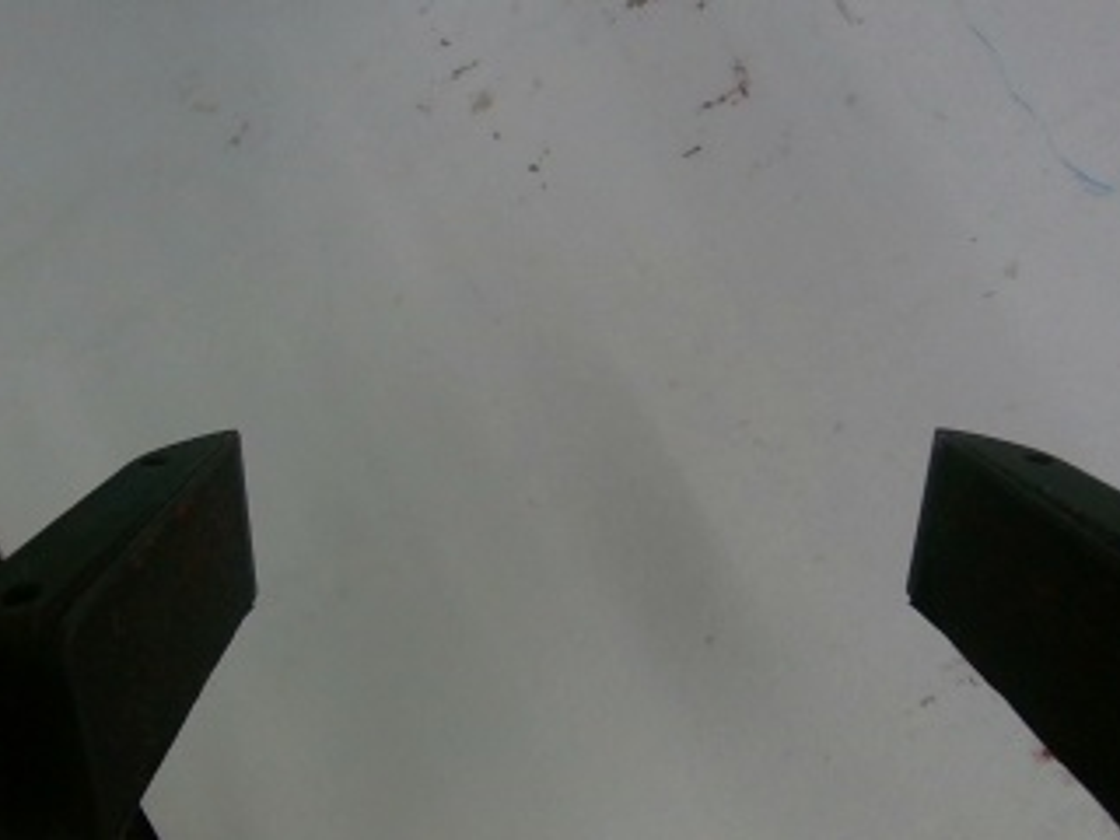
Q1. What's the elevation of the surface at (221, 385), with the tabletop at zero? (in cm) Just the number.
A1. 0.0

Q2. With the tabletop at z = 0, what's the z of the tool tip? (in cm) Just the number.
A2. 8.8

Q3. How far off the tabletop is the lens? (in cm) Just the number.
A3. 20.0

